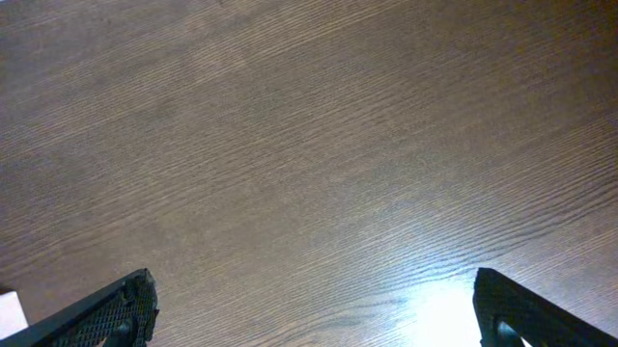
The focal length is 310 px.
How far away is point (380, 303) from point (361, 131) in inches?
6.64

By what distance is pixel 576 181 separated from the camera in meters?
0.319

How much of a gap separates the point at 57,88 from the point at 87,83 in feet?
0.094

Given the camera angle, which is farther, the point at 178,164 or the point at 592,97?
the point at 592,97

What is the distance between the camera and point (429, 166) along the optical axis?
313 millimetres

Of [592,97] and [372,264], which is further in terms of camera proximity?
[592,97]

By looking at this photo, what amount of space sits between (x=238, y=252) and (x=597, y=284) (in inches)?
14.18

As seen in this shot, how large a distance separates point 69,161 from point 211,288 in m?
0.183

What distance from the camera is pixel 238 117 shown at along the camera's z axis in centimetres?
30.7

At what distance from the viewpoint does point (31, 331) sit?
6.1cm

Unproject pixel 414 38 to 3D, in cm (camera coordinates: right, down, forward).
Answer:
(11.1, -13.8, 32.0)

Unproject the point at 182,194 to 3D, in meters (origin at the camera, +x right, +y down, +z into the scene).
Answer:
(-0.119, 0.021, 0.300)

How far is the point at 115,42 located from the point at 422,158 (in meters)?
0.325

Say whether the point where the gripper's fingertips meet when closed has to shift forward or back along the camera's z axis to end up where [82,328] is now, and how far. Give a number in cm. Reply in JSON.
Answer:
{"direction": "back", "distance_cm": 2.9}

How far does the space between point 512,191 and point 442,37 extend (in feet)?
0.569

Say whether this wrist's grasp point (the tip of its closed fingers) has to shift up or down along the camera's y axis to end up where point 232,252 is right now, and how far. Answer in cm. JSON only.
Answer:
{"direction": "down", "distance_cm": 4.2}

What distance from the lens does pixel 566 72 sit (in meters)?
0.325

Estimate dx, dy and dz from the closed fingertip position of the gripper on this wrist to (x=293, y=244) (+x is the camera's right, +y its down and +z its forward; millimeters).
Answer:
(-12, 35, 208)

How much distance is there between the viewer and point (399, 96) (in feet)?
1.036

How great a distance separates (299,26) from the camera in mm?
315

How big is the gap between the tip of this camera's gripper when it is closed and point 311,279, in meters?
0.217

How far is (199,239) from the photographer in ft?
0.979

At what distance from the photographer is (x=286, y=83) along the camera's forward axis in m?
0.311

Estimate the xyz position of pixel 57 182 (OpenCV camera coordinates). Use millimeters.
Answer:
(-237, 10, 295)

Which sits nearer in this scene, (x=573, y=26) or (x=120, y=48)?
(x=120, y=48)
